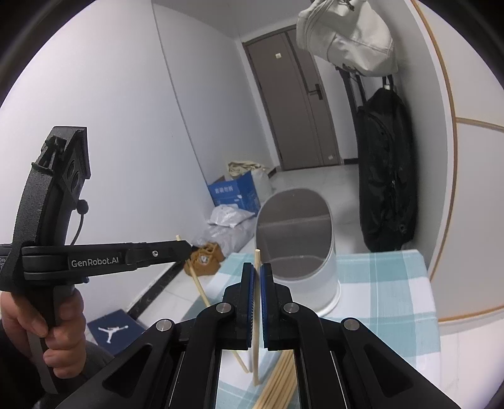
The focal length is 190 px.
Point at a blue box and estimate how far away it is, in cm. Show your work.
Location: (238, 191)
Edges: (215, 205), (256, 191)
Size in the image = √((256 - 215)² + (205 - 191)²) = 43 px
Physical size ≈ 35.1 cm
Depth = focal length × physical size / size in the image = 190 × 35.1 / 43 = 155.1 cm
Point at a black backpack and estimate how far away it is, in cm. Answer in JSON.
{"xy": [386, 147], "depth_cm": 33.8}
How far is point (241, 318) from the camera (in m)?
0.07
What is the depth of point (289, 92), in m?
2.10
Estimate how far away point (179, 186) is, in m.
1.27
